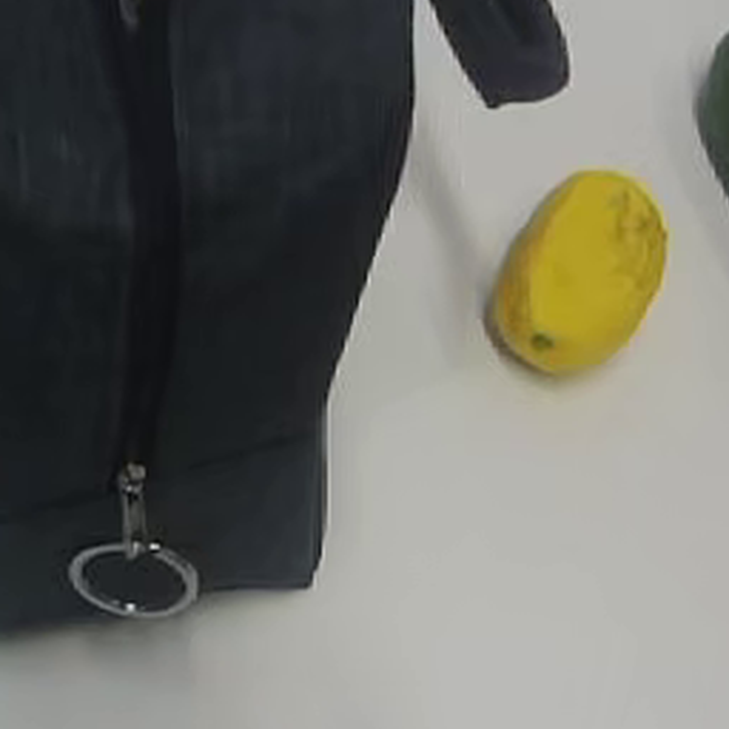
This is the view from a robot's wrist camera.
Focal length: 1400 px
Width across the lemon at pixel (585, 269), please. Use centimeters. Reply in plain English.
The lemon at pixel (585, 269) is approximately 4.8 cm in width.
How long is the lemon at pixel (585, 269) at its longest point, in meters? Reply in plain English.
The longest measurement of the lemon at pixel (585, 269) is around 0.070 m.
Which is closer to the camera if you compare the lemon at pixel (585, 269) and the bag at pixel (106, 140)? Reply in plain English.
For the lemon at pixel (585, 269) versus the bag at pixel (106, 140), closer to the camera is the bag.
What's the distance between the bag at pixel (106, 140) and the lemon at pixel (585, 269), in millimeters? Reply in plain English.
Going straight from the bag at pixel (106, 140) to the lemon at pixel (585, 269) covers 238 mm.
